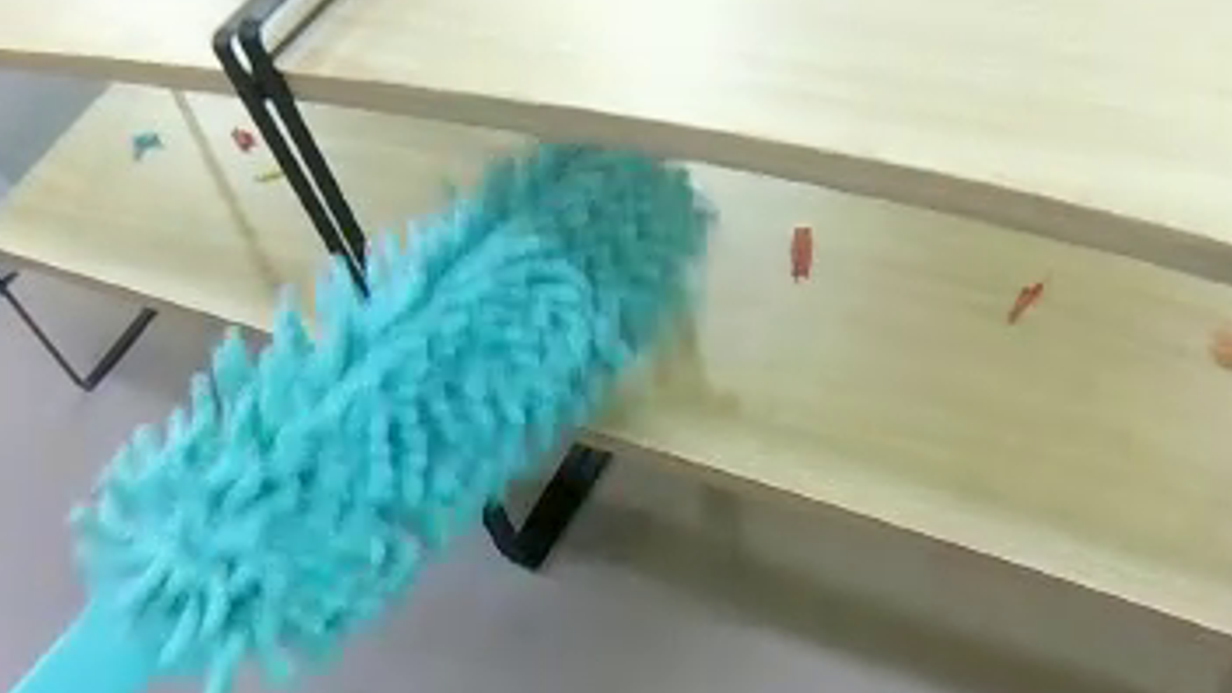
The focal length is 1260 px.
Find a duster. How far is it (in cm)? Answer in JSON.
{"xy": [404, 390], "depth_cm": 43.7}
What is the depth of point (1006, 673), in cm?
58.6
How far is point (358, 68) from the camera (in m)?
0.419
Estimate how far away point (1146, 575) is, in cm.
42.3
